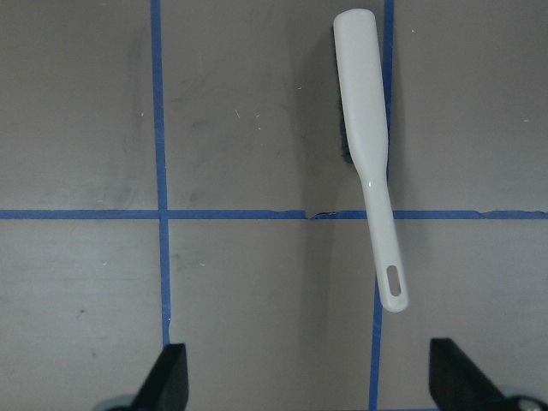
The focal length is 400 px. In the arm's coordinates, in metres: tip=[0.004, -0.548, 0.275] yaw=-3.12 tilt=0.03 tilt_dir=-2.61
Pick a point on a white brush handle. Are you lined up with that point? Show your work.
White brush handle: pixel (354, 27)
Going straight down, the gripper lands at: (281, 238)
Gap right in the picture ≈ 0.066 m
Gap up in the picture ≈ 0.203 m
Picture right, in the arm's axes = (cos(yaw), sin(yaw)) = (cos(-3.12), sin(-3.12)) = (-1.000, -0.022)
Picture up, in the arm's axes = (-sin(yaw), cos(yaw)) = (0.022, -1.000)
Move = gap right × picture right + gap up × picture up = 0.066 × (-1.000, -0.022) + 0.203 × (0.022, -1.000) = (-0.062, -0.204) m
Goal = tip + move = (0.004, -0.548) + (-0.062, -0.204) = (-0.058, -0.752) m
Length of the move = √((-0.062)² + (-0.204)²) = 0.213 m
Lined up (within 0.02 m)? 0.213 ≥ 0.02, so no
